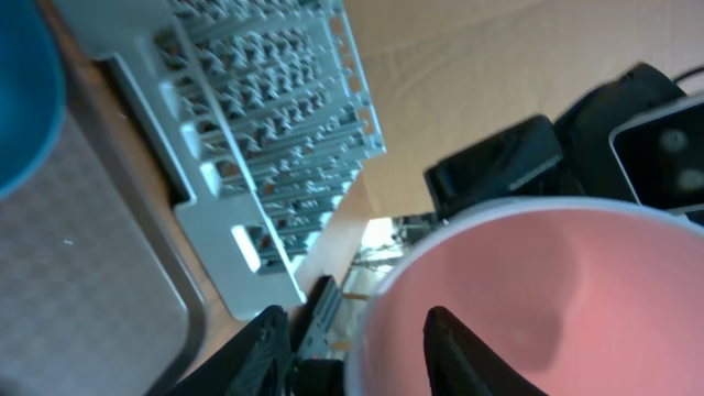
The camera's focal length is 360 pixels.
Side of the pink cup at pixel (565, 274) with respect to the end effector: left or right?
right
